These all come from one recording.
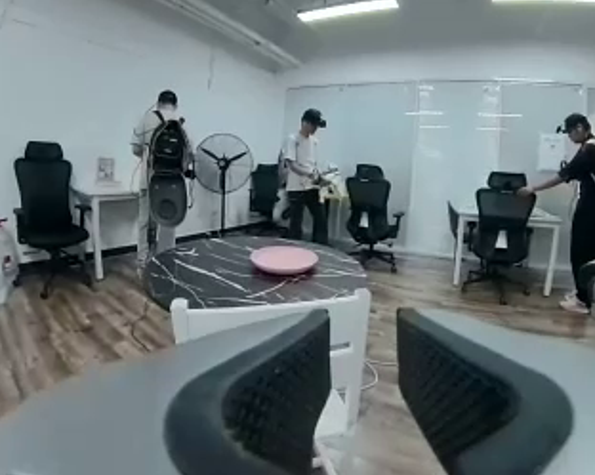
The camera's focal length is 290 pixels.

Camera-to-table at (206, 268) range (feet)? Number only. 3.4
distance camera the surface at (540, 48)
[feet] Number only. 7.3
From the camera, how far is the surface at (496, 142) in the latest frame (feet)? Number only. 9.2
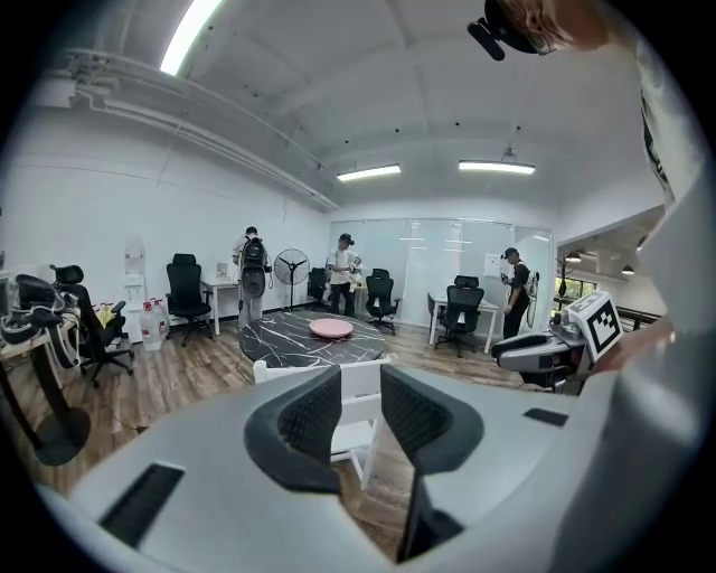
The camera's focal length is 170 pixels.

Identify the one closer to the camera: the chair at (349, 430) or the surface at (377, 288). chair at (349, 430)
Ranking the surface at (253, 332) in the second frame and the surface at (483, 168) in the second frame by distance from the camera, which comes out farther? surface at (483, 168) in the second frame
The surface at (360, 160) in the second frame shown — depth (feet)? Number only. 10.7
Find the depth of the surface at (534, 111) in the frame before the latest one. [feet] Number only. 8.1
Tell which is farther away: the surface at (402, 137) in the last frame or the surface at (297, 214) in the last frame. surface at (297, 214) in the last frame
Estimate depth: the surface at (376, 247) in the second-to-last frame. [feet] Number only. 11.7
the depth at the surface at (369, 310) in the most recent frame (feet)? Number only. 9.6
